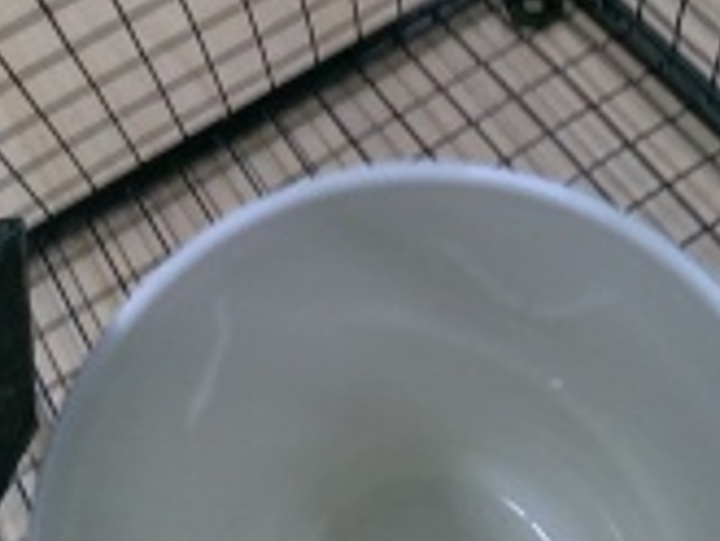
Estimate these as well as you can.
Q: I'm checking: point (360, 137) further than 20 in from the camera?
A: No
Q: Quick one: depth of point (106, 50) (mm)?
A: 257 mm
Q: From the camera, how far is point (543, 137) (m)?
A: 0.231 m
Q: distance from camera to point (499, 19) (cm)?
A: 24.7 cm
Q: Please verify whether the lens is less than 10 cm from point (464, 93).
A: No
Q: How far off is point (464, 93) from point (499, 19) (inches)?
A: 1.0 in
